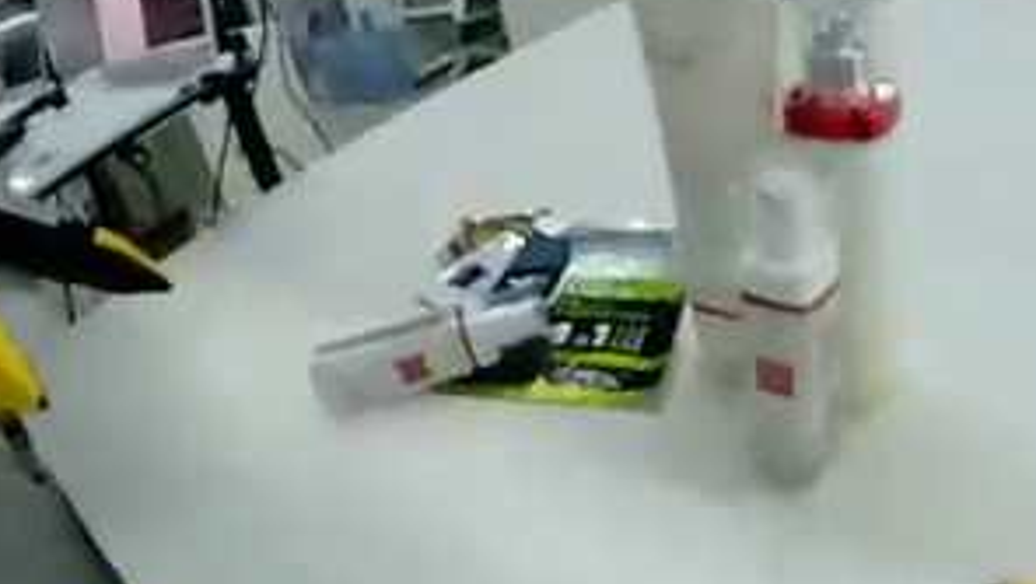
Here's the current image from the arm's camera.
How wide do my fingers need to spread to hold the small white bottle at x=792, y=239? Give it in centimeters. Round it.
=> 3
How far does the small white bottle at x=792, y=239 lie from the point of view of this shot? Give it in centimeters. Round it.
=> 21
